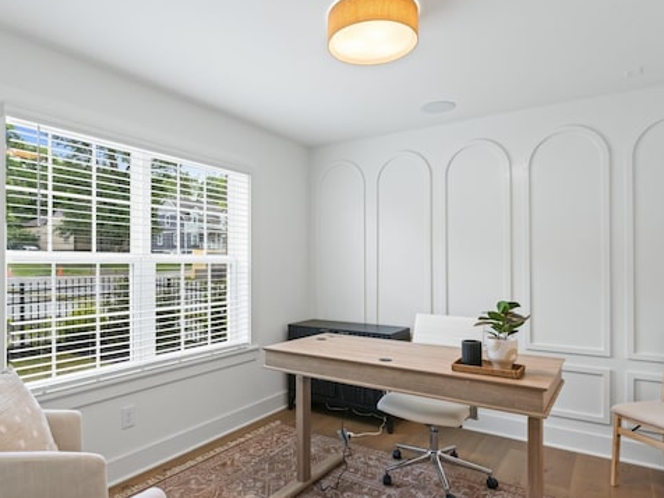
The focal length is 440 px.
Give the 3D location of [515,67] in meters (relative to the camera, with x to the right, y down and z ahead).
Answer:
(1.11, -1.10, 2.76)

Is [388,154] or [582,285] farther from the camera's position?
[388,154]

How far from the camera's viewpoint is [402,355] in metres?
2.49

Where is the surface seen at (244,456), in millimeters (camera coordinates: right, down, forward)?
(-606, 1440, 2991)

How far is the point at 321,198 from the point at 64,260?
2542 millimetres

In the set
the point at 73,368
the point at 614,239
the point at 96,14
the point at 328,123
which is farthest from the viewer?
the point at 328,123

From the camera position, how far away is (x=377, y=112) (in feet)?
11.5

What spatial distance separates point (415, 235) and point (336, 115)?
4.07 ft

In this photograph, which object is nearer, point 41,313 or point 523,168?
point 41,313

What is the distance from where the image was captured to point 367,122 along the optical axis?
376cm

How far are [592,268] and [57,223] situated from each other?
3.54m

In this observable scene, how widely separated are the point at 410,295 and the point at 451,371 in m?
1.87

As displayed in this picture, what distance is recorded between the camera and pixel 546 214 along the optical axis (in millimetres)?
3426

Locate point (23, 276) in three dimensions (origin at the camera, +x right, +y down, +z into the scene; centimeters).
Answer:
(-167, 15, 228)

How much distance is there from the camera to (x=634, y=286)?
124 inches

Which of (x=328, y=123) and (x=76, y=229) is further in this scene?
(x=328, y=123)

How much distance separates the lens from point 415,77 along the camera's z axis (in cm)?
286

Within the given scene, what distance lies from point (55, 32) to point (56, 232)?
1.05 m

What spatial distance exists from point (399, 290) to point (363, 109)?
5.29ft

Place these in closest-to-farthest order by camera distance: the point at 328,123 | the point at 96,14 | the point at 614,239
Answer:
the point at 96,14, the point at 614,239, the point at 328,123

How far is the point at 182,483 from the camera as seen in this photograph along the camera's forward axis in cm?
261

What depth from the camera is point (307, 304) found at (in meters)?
4.47

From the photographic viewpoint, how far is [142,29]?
221 cm
